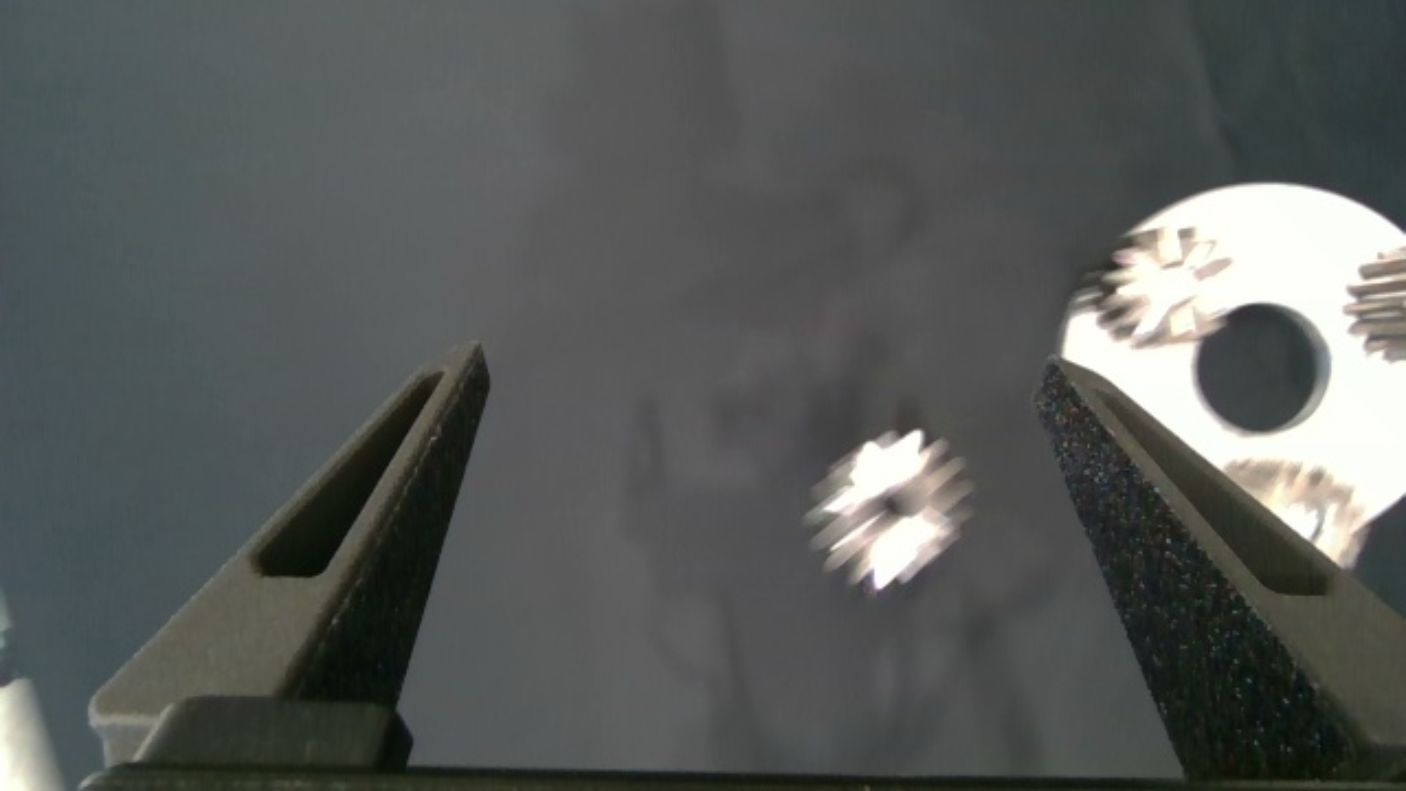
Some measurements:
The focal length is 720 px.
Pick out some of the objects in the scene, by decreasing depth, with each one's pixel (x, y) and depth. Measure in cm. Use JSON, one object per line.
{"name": "silver metal gear", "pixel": [886, 510], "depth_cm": 29.8}
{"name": "silver metal gear", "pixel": [1152, 288], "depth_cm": 28.5}
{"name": "silver metal gear", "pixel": [1308, 499], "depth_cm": 27.8}
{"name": "silver metal gear", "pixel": [1376, 306], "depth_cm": 26.7}

